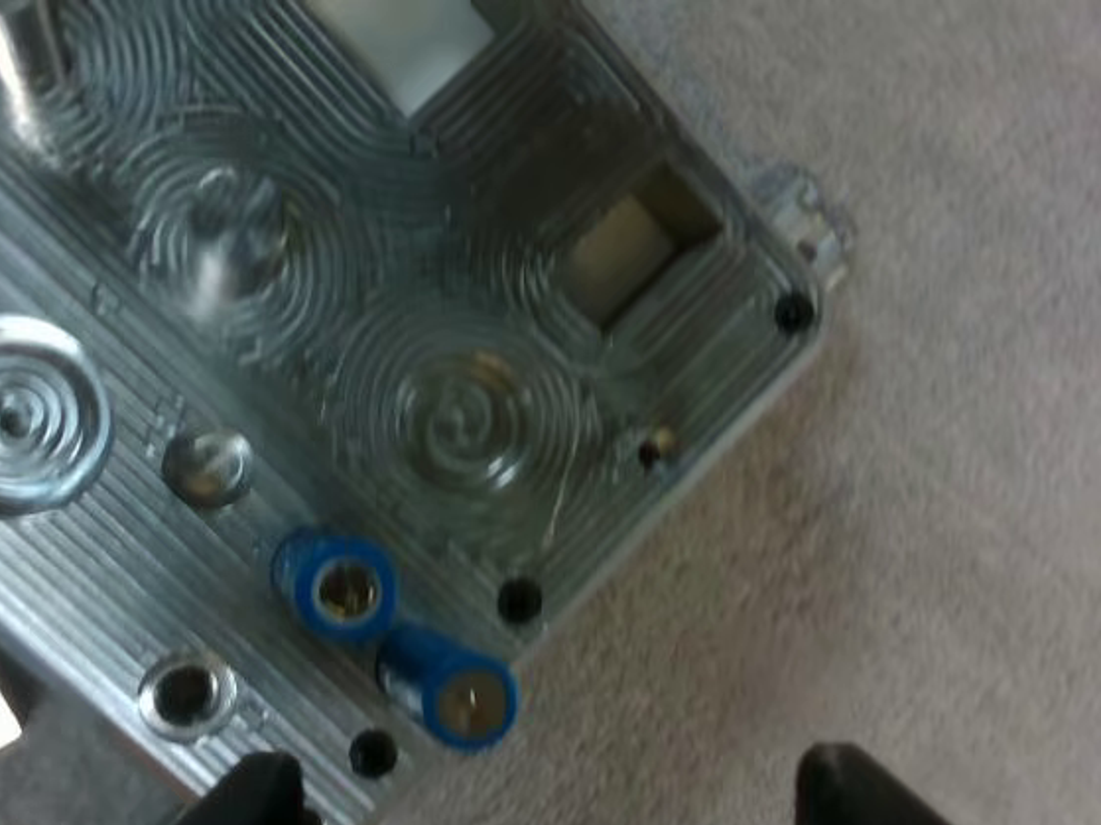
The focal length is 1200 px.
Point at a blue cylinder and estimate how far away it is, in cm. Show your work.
Location: (459, 690)
Opposite edges: (428, 728), (463, 646)
Size in pixels = √((463 − 428)² + (728 − 646)²) = 89 px
True size ≈ 1.6 cm
Depth = focal length × true size ÷ size in pixels = 1200 × 1.6 ÷ 89 = 21.6 cm
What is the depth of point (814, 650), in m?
0.351
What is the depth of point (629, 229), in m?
0.272
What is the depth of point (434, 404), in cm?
26.0
